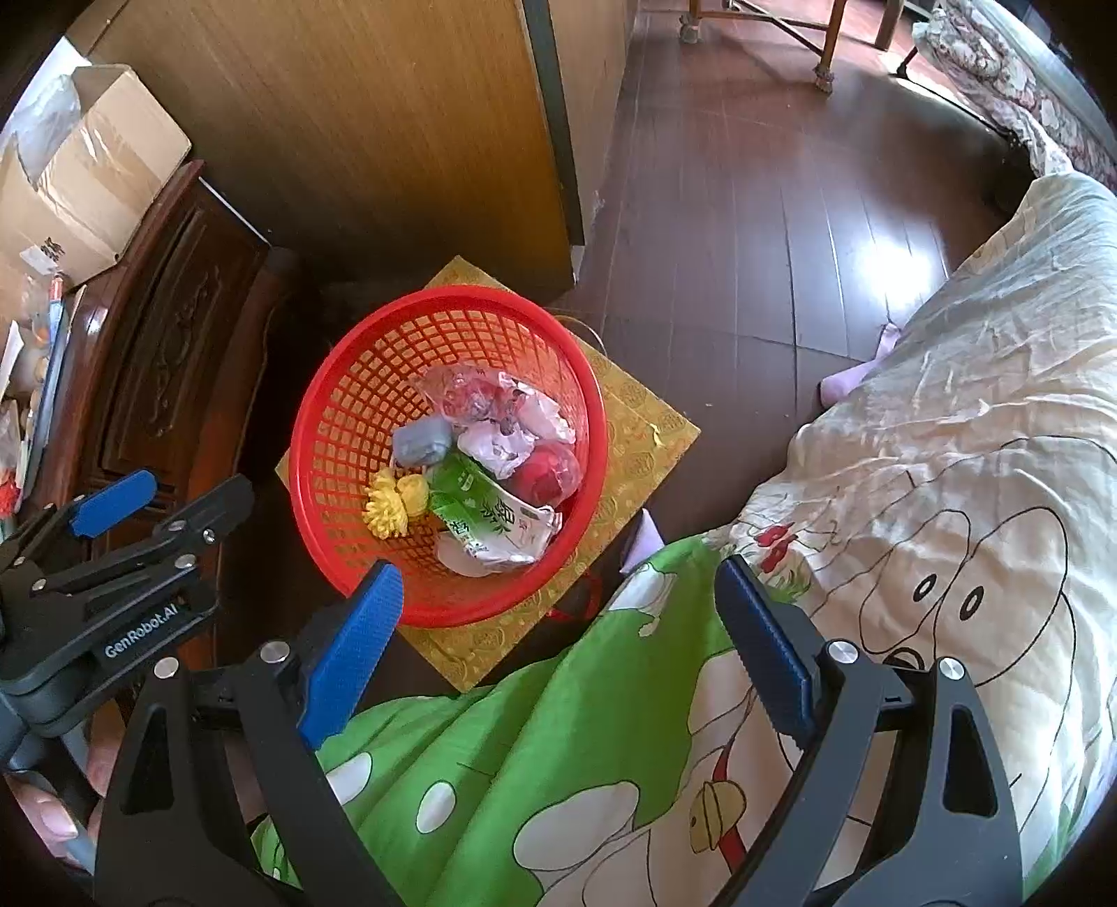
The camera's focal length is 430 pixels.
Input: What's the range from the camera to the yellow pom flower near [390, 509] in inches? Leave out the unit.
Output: 12.0
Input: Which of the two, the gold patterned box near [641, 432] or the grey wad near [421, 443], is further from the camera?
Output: gold patterned box
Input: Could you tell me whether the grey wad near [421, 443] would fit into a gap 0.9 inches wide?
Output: no
